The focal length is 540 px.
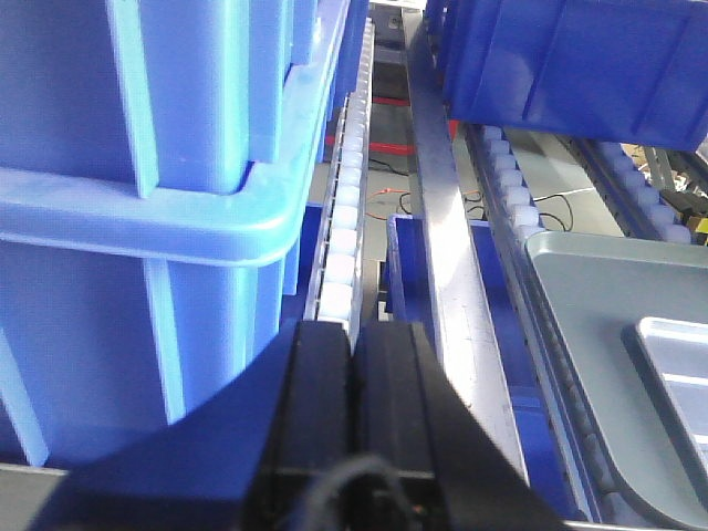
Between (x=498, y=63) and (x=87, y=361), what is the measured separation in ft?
1.738

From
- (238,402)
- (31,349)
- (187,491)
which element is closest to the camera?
(187,491)

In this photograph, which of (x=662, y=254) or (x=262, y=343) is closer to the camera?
(x=262, y=343)

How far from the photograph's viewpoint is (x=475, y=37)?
586 millimetres

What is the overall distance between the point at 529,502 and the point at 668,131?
70.7 cm

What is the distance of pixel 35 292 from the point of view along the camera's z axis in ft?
0.657

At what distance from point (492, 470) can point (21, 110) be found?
0.551ft

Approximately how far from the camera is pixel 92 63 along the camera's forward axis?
156 mm

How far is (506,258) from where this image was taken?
471mm

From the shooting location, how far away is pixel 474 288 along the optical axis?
1.291 ft

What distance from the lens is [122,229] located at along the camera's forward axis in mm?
163

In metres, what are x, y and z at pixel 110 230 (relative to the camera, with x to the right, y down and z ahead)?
(-0.069, -0.003, 0.163)

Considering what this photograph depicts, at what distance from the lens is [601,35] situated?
57.4cm

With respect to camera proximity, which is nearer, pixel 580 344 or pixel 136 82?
pixel 136 82

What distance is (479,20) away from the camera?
575 mm

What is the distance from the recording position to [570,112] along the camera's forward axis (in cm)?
63.5

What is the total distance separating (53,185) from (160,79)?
0.047 m

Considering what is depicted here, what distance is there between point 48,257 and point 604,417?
0.964ft

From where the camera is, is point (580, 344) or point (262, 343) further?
point (580, 344)

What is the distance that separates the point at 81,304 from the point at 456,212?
0.341 meters

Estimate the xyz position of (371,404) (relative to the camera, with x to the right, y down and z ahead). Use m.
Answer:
(0.005, 0.025, 0.083)

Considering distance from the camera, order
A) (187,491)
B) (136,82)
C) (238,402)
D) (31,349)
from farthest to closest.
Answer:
(31,349), (136,82), (238,402), (187,491)

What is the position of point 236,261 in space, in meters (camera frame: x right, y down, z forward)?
(-0.033, 0.007, 0.170)
